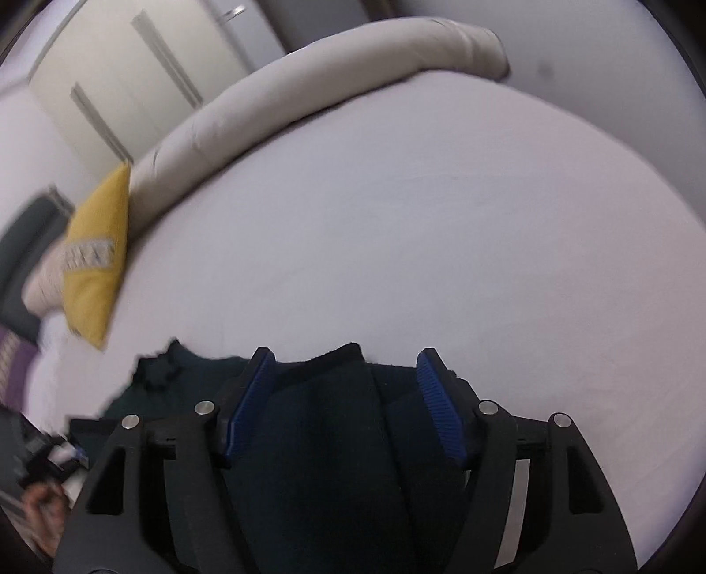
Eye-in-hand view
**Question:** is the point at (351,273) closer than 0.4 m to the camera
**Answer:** yep

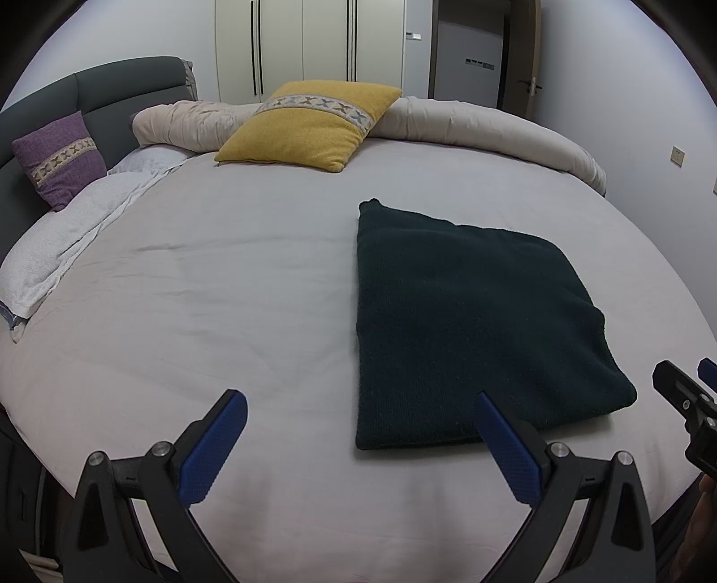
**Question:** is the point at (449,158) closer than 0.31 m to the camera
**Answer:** nope

